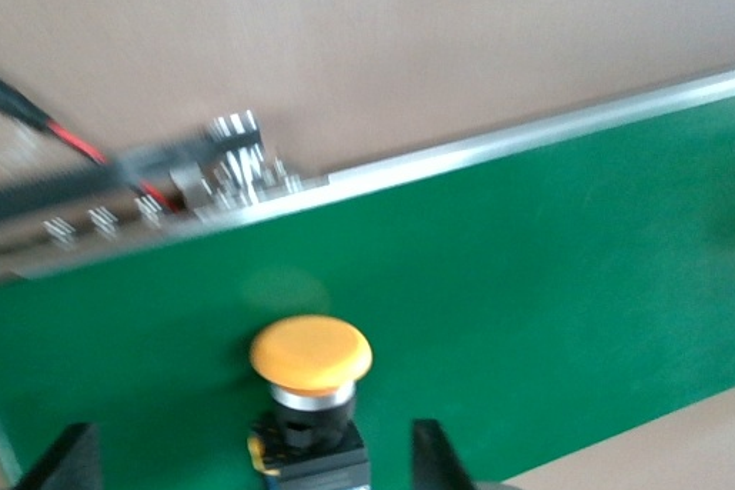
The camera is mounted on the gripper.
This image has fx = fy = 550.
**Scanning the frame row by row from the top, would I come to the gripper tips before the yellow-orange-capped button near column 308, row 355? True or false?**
False.

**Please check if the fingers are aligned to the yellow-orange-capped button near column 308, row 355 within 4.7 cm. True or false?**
True.

